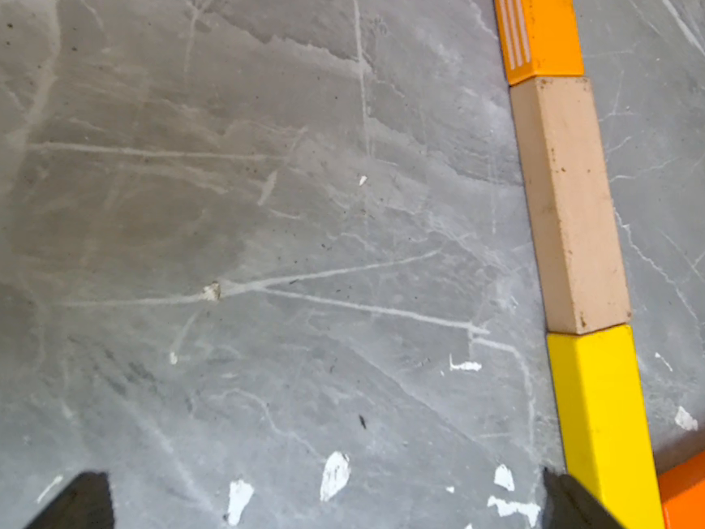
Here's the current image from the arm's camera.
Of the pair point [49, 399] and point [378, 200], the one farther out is point [378, 200].
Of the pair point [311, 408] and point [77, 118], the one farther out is point [311, 408].
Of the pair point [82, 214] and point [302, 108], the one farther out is point [302, 108].
